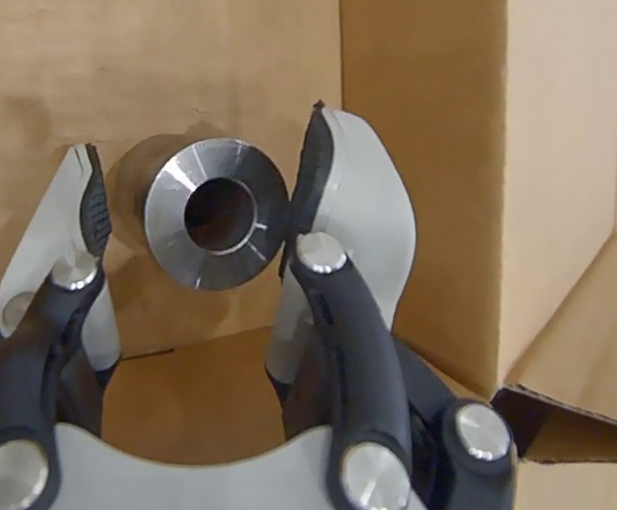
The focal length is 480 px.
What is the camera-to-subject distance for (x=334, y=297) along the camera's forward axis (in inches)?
3.45

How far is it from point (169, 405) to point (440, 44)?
13.4cm

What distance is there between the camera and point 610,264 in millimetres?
265

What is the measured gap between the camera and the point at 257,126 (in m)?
0.167

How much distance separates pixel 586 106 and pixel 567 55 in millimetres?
40

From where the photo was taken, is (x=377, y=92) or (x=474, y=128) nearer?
(x=474, y=128)

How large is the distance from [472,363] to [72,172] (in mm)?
128

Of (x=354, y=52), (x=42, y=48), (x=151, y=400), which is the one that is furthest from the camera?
(x=354, y=52)

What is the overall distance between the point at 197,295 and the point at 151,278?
0.061ft

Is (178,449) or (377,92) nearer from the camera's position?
(178,449)

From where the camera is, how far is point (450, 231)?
0.159 metres

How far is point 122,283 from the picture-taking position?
15.8 cm

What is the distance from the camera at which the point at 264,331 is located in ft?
0.619

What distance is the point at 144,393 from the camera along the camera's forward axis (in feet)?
0.497

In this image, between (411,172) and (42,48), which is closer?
(42,48)

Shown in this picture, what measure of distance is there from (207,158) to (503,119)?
81mm

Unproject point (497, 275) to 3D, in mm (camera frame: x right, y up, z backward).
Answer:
(52, -5, -150)

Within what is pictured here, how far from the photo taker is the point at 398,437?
7.2 cm

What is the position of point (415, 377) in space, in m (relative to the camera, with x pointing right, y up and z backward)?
(0.017, -0.021, -0.093)

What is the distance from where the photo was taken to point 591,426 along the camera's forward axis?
17.4cm

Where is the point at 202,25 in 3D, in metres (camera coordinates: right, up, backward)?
(-0.035, 0.075, -0.147)

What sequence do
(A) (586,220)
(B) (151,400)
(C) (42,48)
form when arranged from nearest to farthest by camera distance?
(C) (42,48) → (B) (151,400) → (A) (586,220)

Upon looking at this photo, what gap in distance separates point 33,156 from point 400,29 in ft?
0.408
